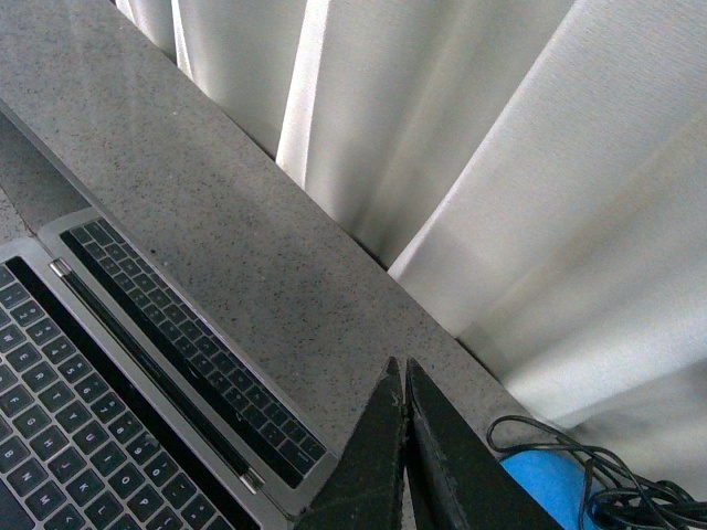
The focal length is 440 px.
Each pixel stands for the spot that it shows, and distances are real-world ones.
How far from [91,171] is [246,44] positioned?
191mm

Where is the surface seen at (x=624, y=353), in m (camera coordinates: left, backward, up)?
(-0.181, -0.291, -0.056)

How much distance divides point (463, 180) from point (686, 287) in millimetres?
148

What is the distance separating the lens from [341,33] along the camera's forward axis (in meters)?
0.307

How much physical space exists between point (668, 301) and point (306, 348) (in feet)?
0.854

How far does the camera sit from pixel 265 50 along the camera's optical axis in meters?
0.414

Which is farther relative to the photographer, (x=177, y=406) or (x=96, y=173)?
(x=96, y=173)

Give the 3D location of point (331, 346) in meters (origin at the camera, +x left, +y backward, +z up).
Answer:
(0.019, -0.381, -0.066)

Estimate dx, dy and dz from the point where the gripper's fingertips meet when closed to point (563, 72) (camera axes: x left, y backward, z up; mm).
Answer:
(-99, -122, 123)

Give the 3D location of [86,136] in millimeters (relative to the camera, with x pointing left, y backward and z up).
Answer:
(260, -424, 131)

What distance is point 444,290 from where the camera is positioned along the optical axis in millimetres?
395

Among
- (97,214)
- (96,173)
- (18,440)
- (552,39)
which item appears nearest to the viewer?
(552,39)

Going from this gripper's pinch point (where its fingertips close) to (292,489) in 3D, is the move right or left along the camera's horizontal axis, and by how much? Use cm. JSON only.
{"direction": "left", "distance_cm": 5.1}

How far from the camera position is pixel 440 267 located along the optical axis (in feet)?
1.242

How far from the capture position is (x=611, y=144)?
9.13 inches

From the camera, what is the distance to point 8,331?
1.008 feet

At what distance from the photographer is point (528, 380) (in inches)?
15.33

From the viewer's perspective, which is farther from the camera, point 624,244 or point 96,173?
point 96,173

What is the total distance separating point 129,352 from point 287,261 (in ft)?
0.505

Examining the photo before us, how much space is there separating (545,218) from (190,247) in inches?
11.47

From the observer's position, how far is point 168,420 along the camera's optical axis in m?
0.306

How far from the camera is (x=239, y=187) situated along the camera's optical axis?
0.443 metres

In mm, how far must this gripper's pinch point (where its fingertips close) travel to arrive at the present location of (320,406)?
269

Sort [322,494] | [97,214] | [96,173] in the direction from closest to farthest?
1. [322,494]
2. [97,214]
3. [96,173]

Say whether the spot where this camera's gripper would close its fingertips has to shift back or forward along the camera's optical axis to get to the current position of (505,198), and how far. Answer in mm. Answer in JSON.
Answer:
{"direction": "forward", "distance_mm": 191}

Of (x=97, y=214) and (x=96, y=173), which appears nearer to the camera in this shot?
(x=97, y=214)

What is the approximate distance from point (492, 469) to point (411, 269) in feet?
1.137
